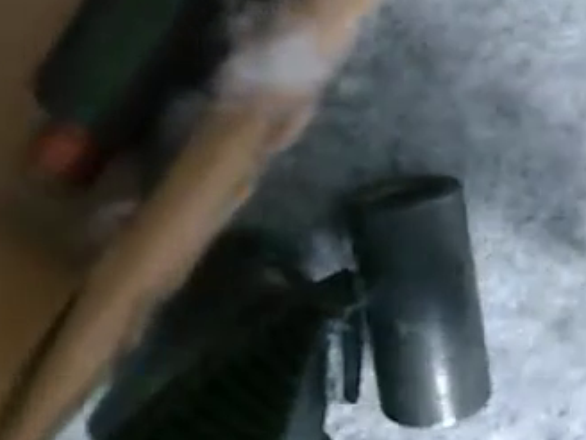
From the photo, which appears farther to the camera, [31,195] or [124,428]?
[31,195]

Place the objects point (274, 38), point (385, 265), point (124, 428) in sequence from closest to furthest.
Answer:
point (274, 38), point (124, 428), point (385, 265)

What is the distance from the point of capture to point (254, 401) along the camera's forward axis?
0.329ft

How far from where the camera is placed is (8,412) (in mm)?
89

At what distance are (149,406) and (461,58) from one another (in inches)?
2.63

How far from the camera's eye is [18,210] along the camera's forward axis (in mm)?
124

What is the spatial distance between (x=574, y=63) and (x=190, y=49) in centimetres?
6.0

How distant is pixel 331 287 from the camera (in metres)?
0.115

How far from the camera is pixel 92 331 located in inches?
3.24

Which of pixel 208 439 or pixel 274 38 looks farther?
pixel 208 439

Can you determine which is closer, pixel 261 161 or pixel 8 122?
pixel 261 161

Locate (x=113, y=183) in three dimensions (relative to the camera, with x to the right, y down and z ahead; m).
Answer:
(-0.026, -0.005, 0.122)

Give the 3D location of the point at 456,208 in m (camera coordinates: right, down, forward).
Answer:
(0.024, -0.002, 0.116)

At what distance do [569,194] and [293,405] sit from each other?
0.192 ft

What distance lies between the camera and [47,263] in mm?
121

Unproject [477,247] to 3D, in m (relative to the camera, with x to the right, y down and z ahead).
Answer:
(0.030, 0.005, 0.129)

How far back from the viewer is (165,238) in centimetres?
8.0

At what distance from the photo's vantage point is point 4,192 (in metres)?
0.123

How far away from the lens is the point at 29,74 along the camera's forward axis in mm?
119

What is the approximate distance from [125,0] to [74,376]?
47mm

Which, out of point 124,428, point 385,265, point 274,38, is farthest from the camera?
point 385,265

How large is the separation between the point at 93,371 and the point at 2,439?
11 mm

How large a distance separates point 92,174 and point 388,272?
4.3 cm
